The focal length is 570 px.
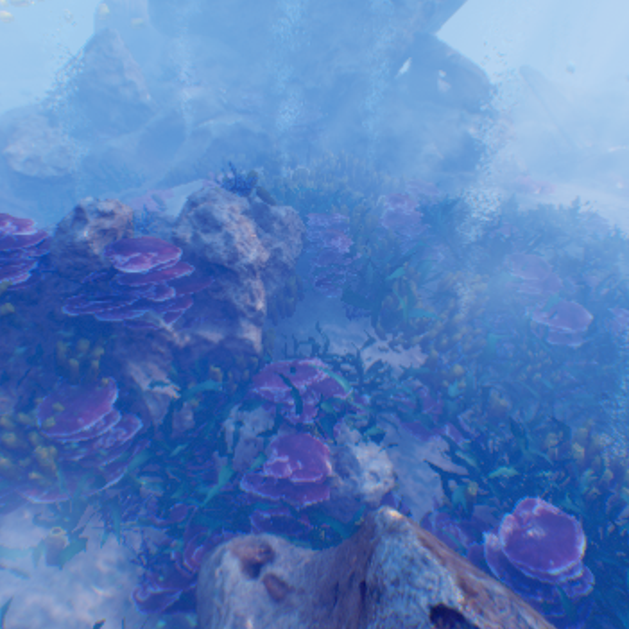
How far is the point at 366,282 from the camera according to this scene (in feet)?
32.7

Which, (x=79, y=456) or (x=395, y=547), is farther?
(x=79, y=456)

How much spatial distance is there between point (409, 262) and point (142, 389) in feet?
19.6

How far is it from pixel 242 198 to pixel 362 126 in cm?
1170

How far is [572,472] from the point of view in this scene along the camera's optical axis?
789 centimetres

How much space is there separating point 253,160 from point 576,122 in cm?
2040

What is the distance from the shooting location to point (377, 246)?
1115 centimetres

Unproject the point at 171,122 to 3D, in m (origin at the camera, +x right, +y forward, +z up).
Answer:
(-4.80, 18.57, 6.48)

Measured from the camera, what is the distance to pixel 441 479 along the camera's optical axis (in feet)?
25.3

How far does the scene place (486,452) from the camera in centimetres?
834

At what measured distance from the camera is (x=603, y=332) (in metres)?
11.3

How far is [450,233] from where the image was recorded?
11631 millimetres

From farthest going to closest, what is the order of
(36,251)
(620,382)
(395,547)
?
(620,382) > (36,251) > (395,547)

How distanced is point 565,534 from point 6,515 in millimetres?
6197

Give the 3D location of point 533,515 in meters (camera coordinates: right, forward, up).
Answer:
(2.50, 6.86, -2.24)

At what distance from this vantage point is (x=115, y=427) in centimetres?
736

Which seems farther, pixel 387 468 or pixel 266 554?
pixel 387 468

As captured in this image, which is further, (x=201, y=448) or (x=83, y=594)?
(x=201, y=448)

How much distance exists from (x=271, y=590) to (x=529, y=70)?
101 ft

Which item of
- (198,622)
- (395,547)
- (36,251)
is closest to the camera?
(395,547)

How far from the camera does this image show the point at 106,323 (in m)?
7.85

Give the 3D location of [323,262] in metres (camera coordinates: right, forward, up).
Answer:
(0.15, 9.71, 0.93)

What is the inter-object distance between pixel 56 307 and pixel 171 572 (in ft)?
11.6
